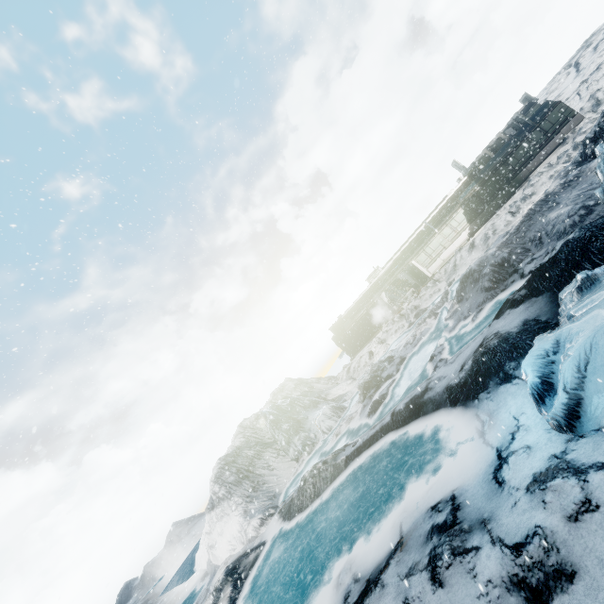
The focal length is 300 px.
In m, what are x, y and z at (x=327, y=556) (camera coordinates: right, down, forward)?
(0.98, 9.65, 11.45)

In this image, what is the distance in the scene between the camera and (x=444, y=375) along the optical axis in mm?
13328

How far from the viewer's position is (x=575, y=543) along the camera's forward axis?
4.61 meters

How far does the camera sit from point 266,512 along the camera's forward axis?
2019cm

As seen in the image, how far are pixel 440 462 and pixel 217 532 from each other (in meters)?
20.2

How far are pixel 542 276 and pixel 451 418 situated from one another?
6.28 m

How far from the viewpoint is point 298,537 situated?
1486 centimetres

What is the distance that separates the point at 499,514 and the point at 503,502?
0.93ft

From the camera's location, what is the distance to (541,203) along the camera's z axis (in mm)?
16906

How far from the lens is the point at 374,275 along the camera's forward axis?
136ft

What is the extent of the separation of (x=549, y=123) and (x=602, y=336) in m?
31.1

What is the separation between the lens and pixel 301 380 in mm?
36906

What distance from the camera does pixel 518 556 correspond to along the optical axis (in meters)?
5.12

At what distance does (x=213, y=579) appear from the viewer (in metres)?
19.8

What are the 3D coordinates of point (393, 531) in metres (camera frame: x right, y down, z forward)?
(2.71, 6.83, 8.98)

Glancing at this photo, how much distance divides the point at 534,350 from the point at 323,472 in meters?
12.9

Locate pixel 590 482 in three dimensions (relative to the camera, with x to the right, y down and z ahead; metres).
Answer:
(4.81, 3.02, 5.04)

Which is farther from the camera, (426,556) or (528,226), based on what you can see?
(528,226)

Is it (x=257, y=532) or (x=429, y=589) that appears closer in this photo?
(x=429, y=589)

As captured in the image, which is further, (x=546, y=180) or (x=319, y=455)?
(x=546, y=180)

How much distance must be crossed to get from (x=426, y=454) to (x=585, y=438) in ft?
19.5

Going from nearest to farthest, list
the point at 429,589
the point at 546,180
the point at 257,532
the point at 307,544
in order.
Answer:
1. the point at 429,589
2. the point at 307,544
3. the point at 257,532
4. the point at 546,180

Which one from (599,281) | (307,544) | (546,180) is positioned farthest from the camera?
(546,180)
